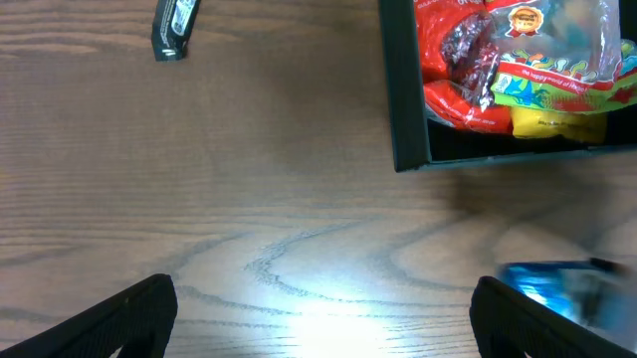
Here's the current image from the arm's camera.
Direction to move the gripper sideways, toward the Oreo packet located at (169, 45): left.
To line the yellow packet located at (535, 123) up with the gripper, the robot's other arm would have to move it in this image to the left.
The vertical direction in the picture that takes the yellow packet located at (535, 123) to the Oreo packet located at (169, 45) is up.
